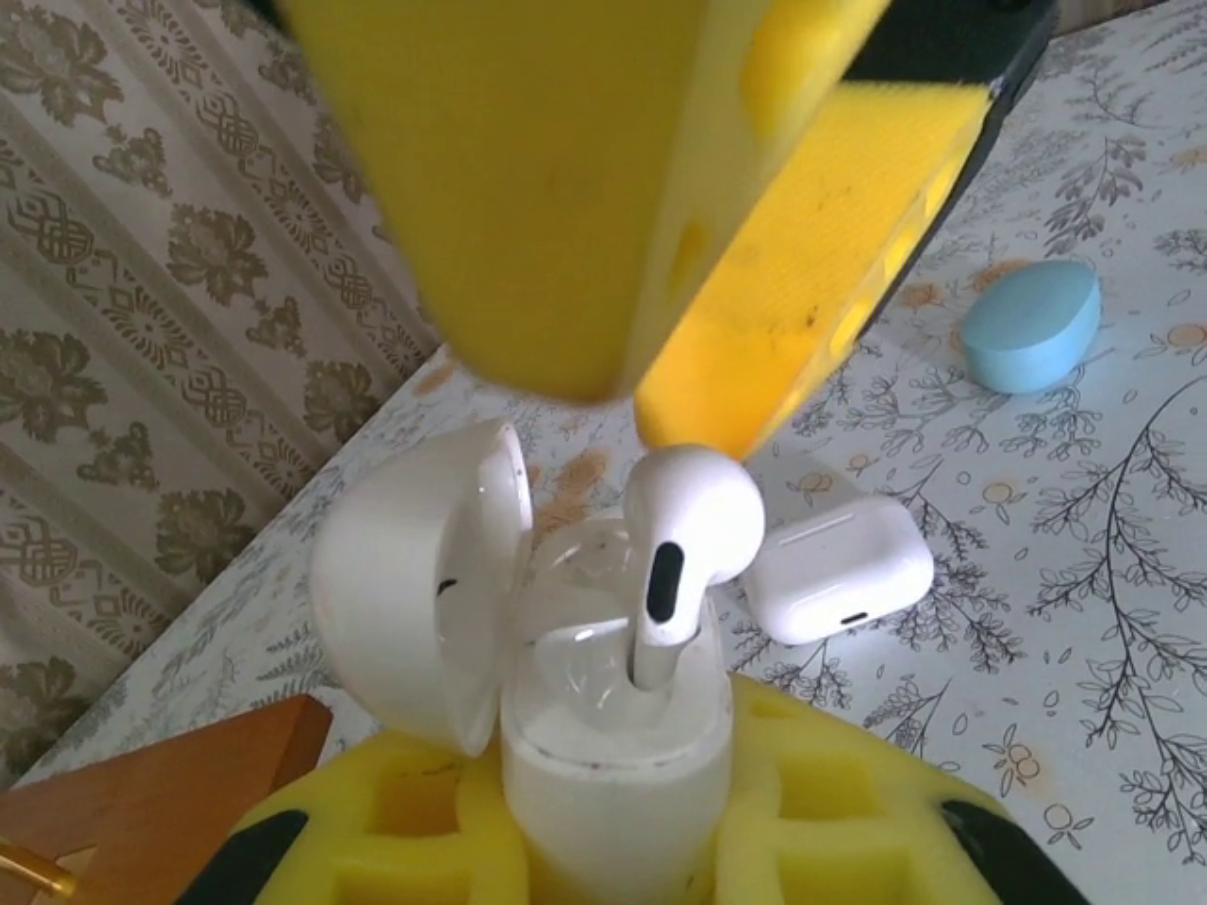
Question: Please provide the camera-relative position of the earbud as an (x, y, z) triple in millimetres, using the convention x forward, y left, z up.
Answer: (71, -8, -6)

